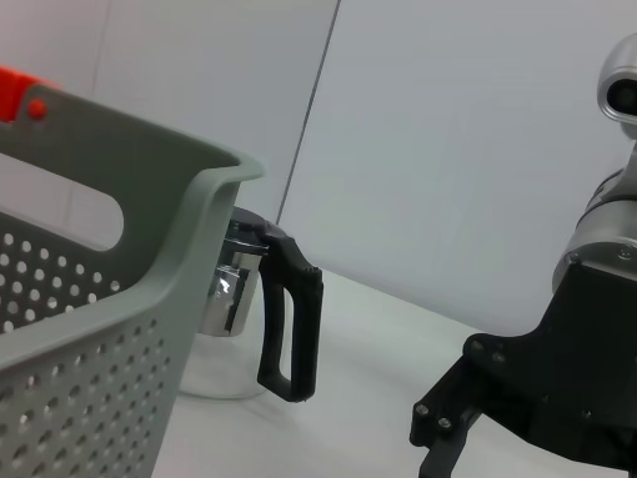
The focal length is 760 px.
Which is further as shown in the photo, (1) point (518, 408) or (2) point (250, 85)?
(2) point (250, 85)

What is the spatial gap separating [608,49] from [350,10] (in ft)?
0.911

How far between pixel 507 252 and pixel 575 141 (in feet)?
0.456

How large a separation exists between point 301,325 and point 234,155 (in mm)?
212

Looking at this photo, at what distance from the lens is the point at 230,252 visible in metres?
0.489

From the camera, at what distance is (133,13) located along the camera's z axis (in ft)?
1.903

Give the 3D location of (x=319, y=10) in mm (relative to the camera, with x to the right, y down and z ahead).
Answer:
(1, -253, 851)

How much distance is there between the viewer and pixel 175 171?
31.7 centimetres

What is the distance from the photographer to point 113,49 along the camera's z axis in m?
0.573

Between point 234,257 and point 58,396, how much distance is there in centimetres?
28.8

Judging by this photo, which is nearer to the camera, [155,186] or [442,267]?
[155,186]

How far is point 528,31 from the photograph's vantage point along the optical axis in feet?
2.647

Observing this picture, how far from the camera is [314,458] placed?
0.478m

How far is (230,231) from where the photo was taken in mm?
493

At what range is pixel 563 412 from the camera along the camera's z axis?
12.62 inches

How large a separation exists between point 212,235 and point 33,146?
0.122 m

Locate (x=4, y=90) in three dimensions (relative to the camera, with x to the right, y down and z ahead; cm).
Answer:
(-13.9, -6.6, 34.4)

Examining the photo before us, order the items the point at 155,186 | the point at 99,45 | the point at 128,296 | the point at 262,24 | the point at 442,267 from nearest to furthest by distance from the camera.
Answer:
1. the point at 128,296
2. the point at 155,186
3. the point at 99,45
4. the point at 262,24
5. the point at 442,267

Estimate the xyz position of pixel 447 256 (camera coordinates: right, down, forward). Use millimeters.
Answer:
(149, 20, 874)

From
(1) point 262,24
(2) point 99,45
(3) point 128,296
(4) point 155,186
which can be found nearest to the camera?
(3) point 128,296

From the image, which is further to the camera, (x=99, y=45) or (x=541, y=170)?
(x=541, y=170)

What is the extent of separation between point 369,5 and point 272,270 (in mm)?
462

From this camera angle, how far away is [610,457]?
12.66 inches
